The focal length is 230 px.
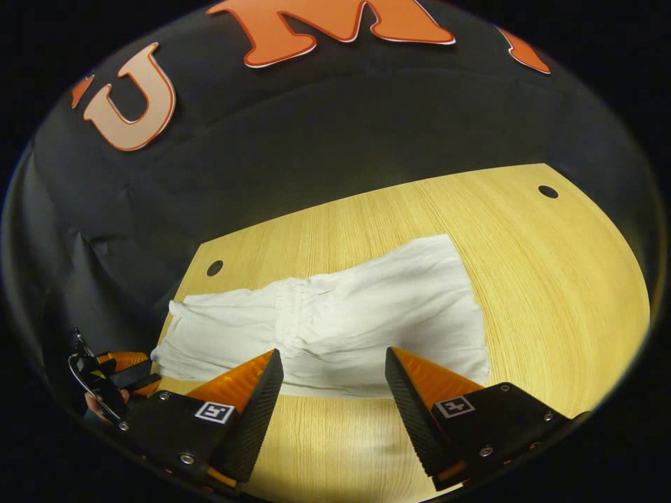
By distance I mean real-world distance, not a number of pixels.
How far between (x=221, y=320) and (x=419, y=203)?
45.6 cm

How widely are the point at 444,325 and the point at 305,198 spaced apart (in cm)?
38.8

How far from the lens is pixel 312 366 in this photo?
24.2 cm

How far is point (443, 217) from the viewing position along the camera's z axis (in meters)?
0.386

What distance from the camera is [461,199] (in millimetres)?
397

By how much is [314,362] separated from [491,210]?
42.2cm

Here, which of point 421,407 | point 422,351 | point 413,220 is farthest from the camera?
point 413,220

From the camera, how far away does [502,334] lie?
208 millimetres

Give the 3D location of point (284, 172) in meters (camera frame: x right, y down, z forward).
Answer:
(-0.099, -0.178, 0.413)

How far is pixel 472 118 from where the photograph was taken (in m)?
0.311

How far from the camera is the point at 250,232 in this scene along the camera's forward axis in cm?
52.9

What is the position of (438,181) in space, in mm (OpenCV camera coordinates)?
(239, -185, 457)

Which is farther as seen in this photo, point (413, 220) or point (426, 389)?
point (413, 220)

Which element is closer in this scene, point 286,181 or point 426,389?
point 426,389

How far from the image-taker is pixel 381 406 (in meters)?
0.198

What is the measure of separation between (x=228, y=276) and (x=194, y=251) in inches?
6.61

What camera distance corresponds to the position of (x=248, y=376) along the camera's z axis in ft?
0.341
